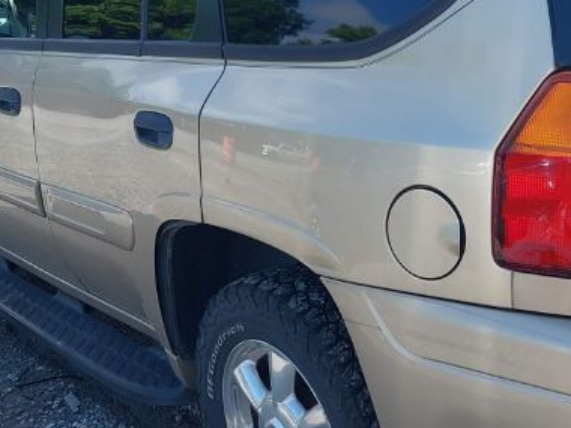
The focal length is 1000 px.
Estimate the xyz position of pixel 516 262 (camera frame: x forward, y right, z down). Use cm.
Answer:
(196, 46, 10)

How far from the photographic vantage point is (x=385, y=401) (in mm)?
2277

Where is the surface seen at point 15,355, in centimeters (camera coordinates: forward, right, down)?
(454, -116, 61)

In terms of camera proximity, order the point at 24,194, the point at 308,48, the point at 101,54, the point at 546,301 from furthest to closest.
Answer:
the point at 24,194 > the point at 101,54 > the point at 308,48 > the point at 546,301

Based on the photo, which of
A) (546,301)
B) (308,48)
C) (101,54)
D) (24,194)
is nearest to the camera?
(546,301)

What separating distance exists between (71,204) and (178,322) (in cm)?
63

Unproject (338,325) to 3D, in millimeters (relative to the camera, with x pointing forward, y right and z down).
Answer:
(2460, 132, 272)

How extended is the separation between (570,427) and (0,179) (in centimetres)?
267

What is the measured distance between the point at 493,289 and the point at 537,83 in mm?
421

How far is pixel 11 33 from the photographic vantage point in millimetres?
3856

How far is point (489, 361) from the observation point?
2008mm

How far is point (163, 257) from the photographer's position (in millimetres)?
3036

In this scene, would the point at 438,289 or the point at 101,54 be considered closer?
the point at 438,289

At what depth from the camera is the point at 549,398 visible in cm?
193

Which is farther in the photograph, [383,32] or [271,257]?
[271,257]

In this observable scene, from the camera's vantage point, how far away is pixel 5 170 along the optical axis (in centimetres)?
390

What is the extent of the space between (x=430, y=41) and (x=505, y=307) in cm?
59

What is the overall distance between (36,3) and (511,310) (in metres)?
2.32

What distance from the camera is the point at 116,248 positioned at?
3246mm

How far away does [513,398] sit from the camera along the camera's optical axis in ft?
6.52

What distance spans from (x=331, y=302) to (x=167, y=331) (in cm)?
79

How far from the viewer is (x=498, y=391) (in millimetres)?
2005

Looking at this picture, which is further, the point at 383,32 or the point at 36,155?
the point at 36,155
